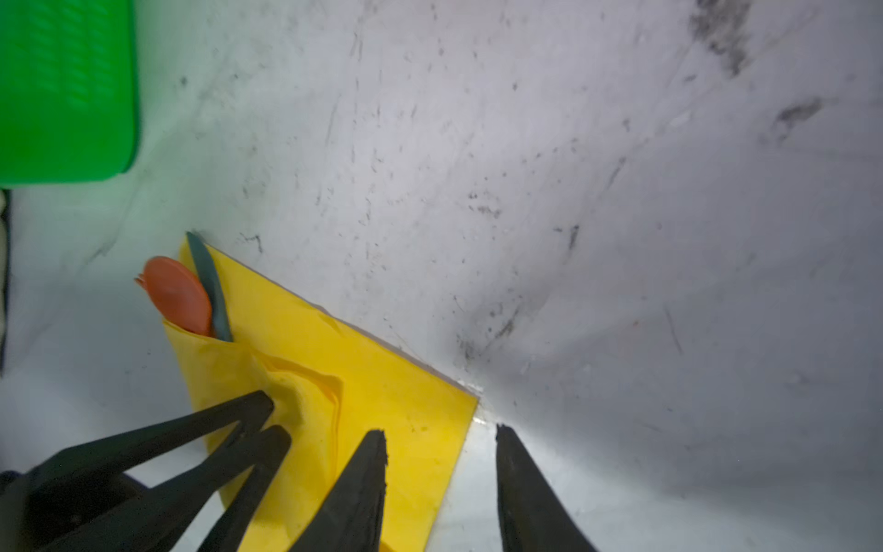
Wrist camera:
Keeping the gripper fixed, which way in the image must the orange spoon at pixel <177, 294> be moved to line up with it: left or right?
right
How should the gripper move sideways to line up with the napkin at pixel <381, 396>: to the left or to the right?
left
Compared to the napkin at pixel <381, 396>, is the orange spoon at pixel <177, 294> down or up on screen?
up
